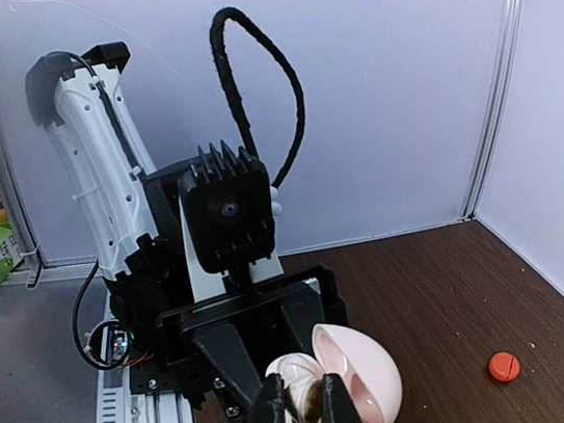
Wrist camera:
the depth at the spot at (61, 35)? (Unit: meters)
Approximately 0.420 meters
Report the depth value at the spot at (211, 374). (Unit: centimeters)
Approximately 16.8 centimeters
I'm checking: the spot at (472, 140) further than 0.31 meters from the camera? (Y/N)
Y
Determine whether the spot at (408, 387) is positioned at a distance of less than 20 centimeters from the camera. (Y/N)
N
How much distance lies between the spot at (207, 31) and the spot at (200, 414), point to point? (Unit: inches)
Approximately 21.2 inches
